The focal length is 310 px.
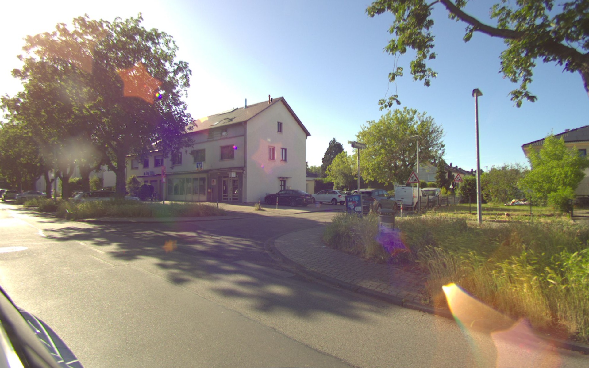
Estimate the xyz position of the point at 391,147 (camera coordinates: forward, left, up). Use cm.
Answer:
(3729, -1240, 427)

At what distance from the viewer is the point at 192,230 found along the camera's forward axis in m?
11.5

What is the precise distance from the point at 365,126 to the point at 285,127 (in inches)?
500

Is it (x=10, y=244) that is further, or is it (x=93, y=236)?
(x=93, y=236)

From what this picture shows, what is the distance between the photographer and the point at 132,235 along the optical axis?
10078 millimetres

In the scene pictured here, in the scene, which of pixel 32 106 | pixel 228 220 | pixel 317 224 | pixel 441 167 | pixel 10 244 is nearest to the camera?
pixel 10 244

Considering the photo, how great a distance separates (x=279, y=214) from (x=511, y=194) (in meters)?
19.5

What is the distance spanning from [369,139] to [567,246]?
35.9m

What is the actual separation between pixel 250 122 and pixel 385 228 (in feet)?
77.3

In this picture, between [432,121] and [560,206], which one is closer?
[560,206]

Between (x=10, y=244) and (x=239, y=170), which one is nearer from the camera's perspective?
(x=10, y=244)

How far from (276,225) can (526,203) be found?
19.8 metres

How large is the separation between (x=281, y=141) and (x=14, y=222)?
21.8 meters

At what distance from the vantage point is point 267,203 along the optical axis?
91.2 ft

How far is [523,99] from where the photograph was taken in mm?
7513

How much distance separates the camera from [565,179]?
69.5 ft

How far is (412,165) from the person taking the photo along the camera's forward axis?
43414 mm

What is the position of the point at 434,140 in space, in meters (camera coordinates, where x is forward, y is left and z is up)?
(41.21, -19.51, 5.51)

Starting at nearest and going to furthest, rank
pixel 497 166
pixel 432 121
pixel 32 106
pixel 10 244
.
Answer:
pixel 10 244 < pixel 32 106 < pixel 497 166 < pixel 432 121

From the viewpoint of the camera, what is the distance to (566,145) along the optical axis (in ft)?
81.4

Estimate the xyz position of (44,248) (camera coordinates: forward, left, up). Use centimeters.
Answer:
(773, 621, -161)

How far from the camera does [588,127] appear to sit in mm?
31145

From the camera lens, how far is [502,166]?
86.1ft
